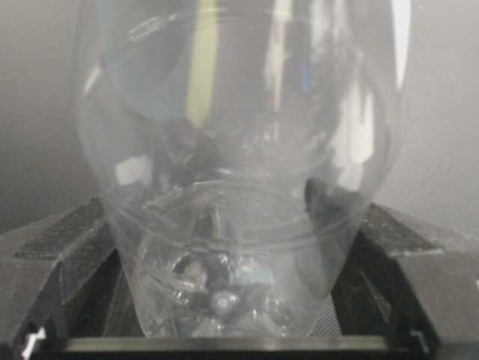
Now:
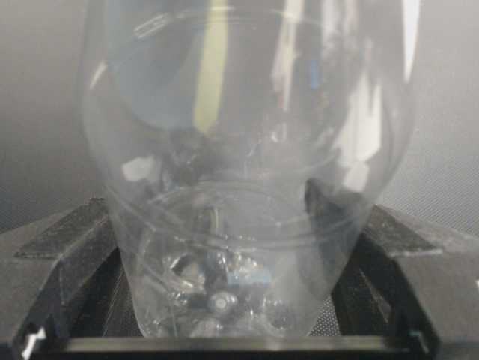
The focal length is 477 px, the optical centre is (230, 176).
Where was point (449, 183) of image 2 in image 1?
[449, 184]
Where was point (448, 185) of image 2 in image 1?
[449, 186]
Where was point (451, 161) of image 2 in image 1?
[452, 162]
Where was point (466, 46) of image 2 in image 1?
[466, 48]
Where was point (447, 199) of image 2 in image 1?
[447, 200]
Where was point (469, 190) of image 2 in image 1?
[470, 190]
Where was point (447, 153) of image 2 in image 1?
[447, 154]
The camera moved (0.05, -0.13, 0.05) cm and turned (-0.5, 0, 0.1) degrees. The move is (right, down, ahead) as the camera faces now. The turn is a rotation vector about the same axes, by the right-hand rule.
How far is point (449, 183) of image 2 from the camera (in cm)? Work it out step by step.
Same point in image 1: (449, 184)
Lens distortion: small
With the camera's turn undone = (449, 184) rotated by (0.5, 0, -0.1) degrees = (449, 179)
Disparity in y = 179 - 183 = -4 px, too small to triangulate
Depth ≈ 16.2 cm
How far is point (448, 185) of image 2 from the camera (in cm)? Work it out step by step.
Same point in image 1: (449, 186)
Lens distortion: small
With the camera's turn undone = (449, 186) rotated by (0.5, 0, -0.1) degrees = (449, 181)
Disparity in y = 181 - 185 = -4 px, too small to triangulate
Depth ≈ 16.2 cm
